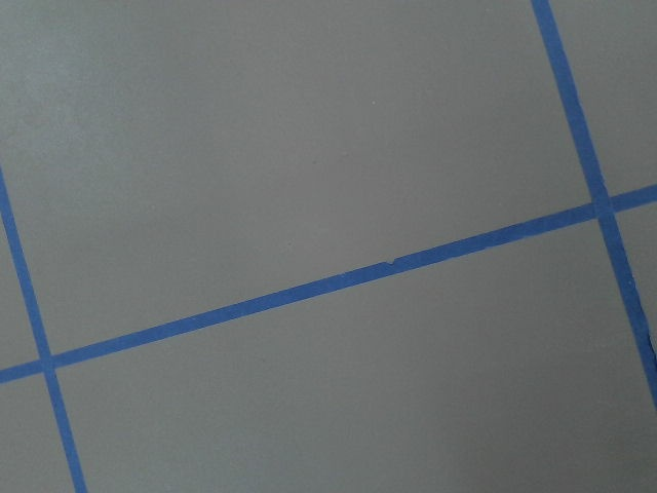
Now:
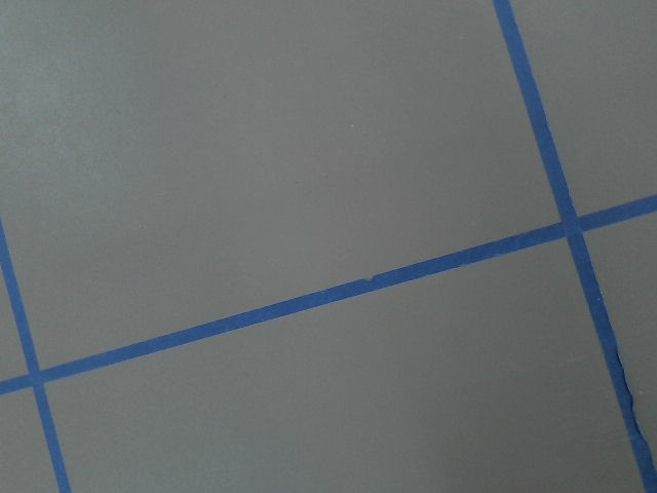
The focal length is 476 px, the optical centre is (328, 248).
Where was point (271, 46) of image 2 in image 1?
[289, 20]
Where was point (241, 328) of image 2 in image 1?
[258, 312]
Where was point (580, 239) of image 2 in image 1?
[612, 220]
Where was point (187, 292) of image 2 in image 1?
[202, 275]
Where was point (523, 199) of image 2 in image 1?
[552, 179]
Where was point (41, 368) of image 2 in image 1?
[52, 353]
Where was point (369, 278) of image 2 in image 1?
[390, 261]
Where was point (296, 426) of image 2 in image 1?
[314, 413]
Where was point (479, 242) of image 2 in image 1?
[506, 224]
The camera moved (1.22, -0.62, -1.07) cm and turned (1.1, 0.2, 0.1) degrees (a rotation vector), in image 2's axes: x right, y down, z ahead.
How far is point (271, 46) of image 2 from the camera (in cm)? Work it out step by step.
Same point in image 1: (289, 20)
Lens distortion: small
With the camera's turn undone = (289, 20) rotated by (-1.1, -0.2, -0.1) degrees = (287, 31)
Disparity in x = 287 - 271 = 16 px
Pixels from centre = 287 - 328 = -41 px
Depth = (focal length × move right - pixels from centre × move ahead) / disparity = (476 × 1.22 - (-41) × (-1.07)) / 16 = (580.72 - 43.87) / 16 = 536.85 / 16 = 33.6 cm
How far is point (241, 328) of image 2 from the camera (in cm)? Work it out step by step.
Same point in image 1: (258, 312)
Lens distortion: small
With the camera's turn undone = (258, 312) rotated by (-1.1, -0.2, -0.1) degrees = (256, 321)
Disparity in x = 256 - 241 = 15 px
Pixels from centre = 256 - 328 = -72 px
Depth = (focal length × move right - pixels from centre × move ahead) / disparity = (476 × 1.22 - (-72) × (-1.07)) / 15 = (580.72 - 77.04) / 15 = 503.68 / 15 = 33.6 cm
